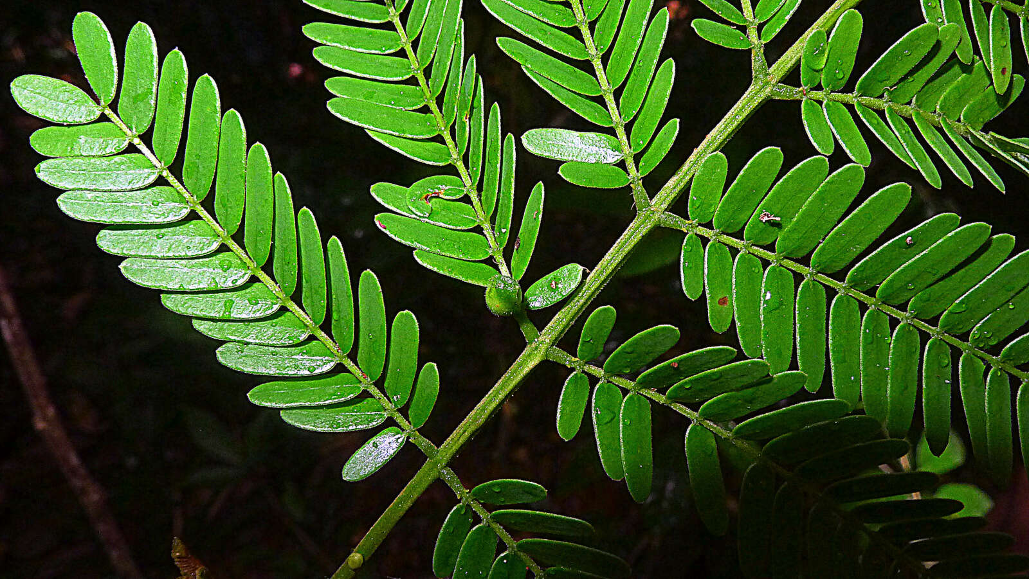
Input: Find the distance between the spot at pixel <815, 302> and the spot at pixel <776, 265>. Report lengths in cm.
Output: Looks like 0.7 cm.
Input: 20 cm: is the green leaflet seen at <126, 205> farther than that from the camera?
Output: nope
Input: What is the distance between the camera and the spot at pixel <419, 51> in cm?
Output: About 10.8 cm.
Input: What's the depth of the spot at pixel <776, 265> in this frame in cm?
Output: Depth: 10.5 cm.
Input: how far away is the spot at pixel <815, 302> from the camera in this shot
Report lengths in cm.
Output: Estimated at 10.4 cm.
